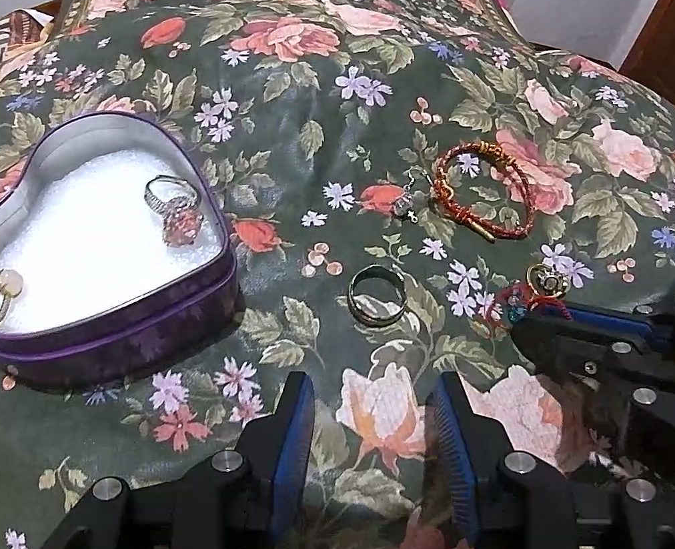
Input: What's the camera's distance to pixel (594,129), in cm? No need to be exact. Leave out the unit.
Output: 21
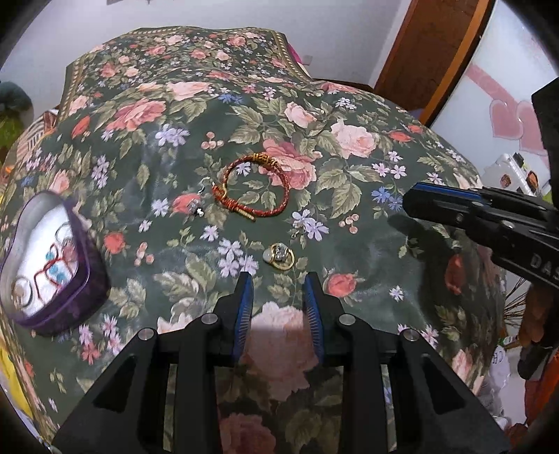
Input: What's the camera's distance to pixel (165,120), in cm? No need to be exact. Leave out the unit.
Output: 15
